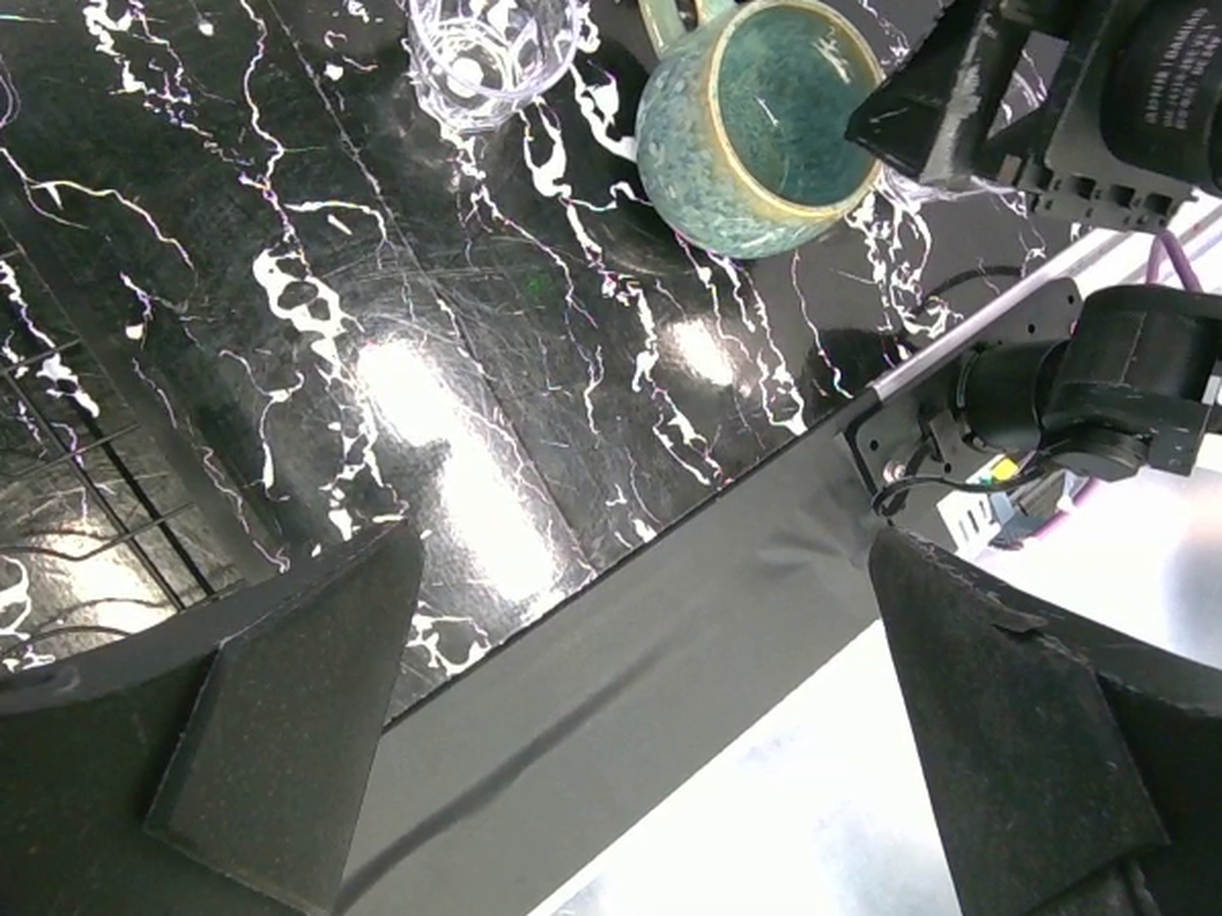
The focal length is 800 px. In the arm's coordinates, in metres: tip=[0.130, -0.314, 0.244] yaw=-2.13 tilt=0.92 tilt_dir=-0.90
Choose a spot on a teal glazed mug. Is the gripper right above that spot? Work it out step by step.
Teal glazed mug: pixel (723, 170)
Spot straight below the gripper: (438, 475)
Offset right in the picture: about 0.099 m
Offset up in the picture: about 0.129 m
Picture right, in the arm's axes = (cos(yaw), sin(yaw)) = (cos(-2.13), sin(-2.13)) = (-0.531, -0.848)
Picture up, in the arm's axes = (-sin(yaw), cos(yaw)) = (0.848, -0.531)
Move = offset right * picture right + offset up * picture up = 0.099 * (-0.531, -0.848) + 0.129 * (0.848, -0.531) = (0.057, -0.152) m
New position = tip + move = (0.130, -0.314) + (0.057, -0.152) = (0.187, -0.466) m
Distance to move = sqrt(0.057^2 + (-0.152)^2) = 0.162 m
Lined up (within 0.02 m)? 0.162 >= 0.02, so no
